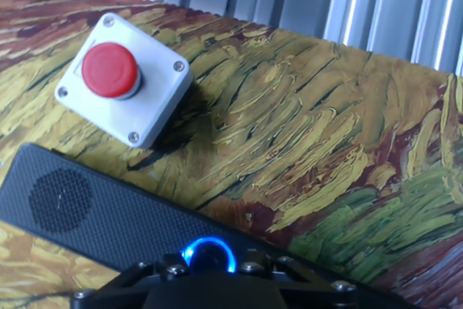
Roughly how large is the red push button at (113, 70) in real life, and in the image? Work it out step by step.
Actual size ≈ 3.4 cm
Edges: (81, 70), (138, 70)
Apparent size = 138 - 81 = 57 px
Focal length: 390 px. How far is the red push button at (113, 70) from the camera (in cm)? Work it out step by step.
Distance = focal length · actual size / apparent size = 390 · 3.4 / 57 = 23.3 cm
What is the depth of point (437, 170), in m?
0.325
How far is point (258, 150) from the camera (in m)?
0.329
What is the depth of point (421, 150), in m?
0.326
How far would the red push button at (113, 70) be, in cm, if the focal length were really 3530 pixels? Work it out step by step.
Distance = focal length · actual size / apparent size = 3530 · 3.4 / 57 = 210.6 cm
